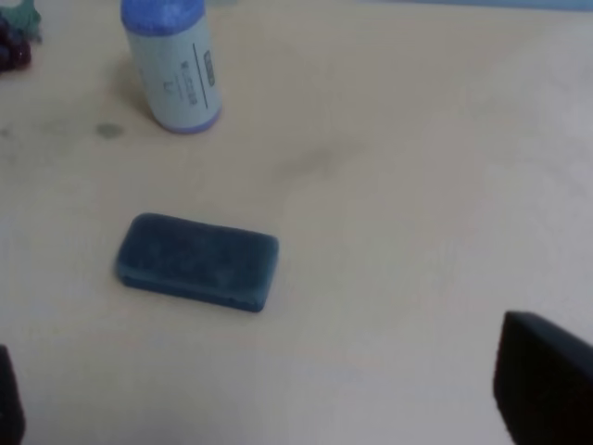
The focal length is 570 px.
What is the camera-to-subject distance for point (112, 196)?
46.1cm

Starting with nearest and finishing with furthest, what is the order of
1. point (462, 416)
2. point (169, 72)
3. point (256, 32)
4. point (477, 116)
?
point (462, 416) < point (169, 72) < point (477, 116) < point (256, 32)

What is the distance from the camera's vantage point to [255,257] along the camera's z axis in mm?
406

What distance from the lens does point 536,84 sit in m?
0.540

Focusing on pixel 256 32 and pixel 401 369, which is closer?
pixel 401 369

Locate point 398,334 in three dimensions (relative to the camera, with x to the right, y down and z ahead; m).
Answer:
(0.067, 0.069, 0.394)

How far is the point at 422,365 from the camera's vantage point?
0.381 metres

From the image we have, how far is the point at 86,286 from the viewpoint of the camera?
414 millimetres

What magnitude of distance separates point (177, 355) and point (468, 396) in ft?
0.633

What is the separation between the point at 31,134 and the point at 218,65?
0.181 meters

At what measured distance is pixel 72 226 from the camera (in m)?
0.444

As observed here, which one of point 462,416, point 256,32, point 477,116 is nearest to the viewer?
point 462,416

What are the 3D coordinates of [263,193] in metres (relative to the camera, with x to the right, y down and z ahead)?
(-0.031, -0.034, 0.464)

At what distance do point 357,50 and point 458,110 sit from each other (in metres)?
0.122

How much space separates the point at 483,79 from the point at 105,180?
0.358 m

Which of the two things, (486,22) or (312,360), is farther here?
(486,22)

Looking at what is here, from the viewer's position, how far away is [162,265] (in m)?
0.402

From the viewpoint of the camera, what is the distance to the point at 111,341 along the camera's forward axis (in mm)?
390

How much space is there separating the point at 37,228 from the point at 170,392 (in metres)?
0.176

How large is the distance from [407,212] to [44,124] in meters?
0.324

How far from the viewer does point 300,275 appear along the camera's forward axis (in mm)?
420

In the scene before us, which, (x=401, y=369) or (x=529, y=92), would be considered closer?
(x=401, y=369)

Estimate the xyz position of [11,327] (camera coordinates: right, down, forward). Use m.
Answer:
(-0.200, 0.064, 0.395)
